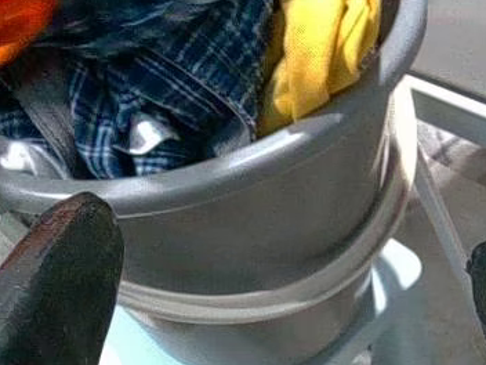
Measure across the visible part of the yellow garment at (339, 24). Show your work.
Actual size ~ 5.1 cm
Endpoints: (272, 23), (378, 26)
Size in the image = sqrt((378 - 272)**2 + (26 - 23)**2) = 106 px
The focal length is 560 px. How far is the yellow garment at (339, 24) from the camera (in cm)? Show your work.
Distance = focal length * actual size / size in the image = 560 * 5.1 / 106 = 26.9 cm
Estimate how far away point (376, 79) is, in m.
0.274
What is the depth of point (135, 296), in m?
0.323
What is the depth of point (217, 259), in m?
0.308
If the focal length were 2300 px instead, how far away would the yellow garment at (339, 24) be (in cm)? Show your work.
Distance = focal length * actual size / size in the image = 2300 * 5.1 / 106 = 110.7 cm
